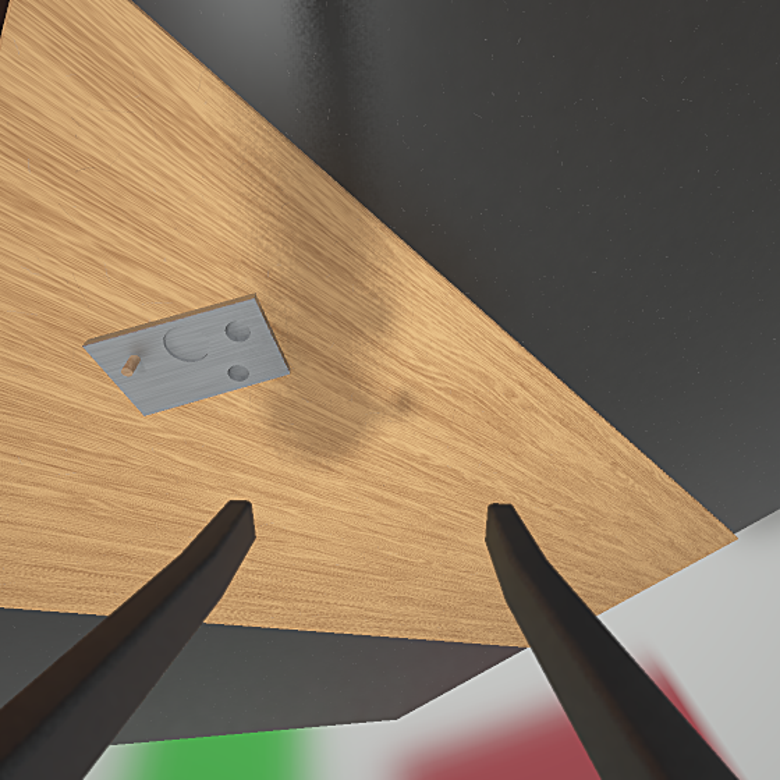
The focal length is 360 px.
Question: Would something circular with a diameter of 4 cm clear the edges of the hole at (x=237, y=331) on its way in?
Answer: no

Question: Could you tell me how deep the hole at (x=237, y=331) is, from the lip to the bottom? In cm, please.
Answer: 1 cm

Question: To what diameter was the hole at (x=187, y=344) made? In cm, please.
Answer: 3 cm

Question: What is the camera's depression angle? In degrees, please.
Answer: 50°

